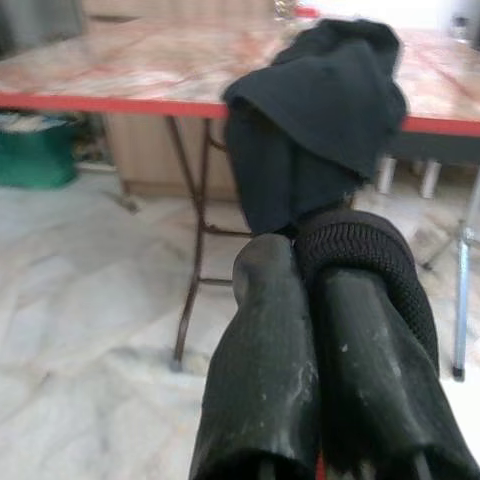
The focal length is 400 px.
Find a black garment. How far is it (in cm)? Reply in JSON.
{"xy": [312, 120], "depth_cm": 45.7}
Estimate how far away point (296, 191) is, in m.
0.48
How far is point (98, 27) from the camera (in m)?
1.29
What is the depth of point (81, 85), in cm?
55.3
